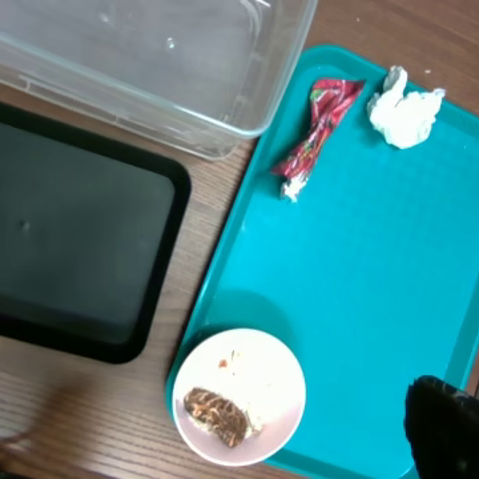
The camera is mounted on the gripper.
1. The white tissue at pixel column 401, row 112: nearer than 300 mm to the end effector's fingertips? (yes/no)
No.
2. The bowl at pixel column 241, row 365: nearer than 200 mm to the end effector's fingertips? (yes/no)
No.
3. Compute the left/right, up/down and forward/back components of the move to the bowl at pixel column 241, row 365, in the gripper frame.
Right: 38 mm; down: 215 mm; forward: 246 mm.
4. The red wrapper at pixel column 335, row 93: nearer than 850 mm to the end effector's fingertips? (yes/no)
Yes.
